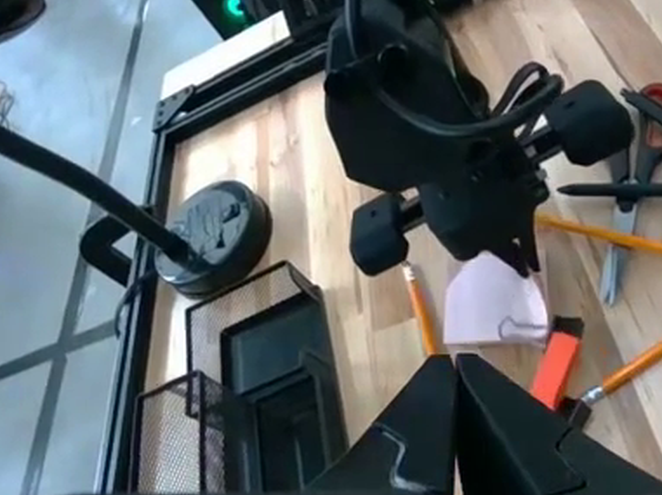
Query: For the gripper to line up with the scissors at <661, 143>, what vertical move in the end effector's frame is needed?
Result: Up: 0.5 inches.
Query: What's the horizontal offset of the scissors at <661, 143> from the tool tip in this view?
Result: Right: 7.0 inches.
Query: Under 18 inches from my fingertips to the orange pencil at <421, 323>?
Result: Yes.
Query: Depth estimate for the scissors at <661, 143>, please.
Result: 16.8 inches.
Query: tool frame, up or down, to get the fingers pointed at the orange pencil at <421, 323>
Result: Down.
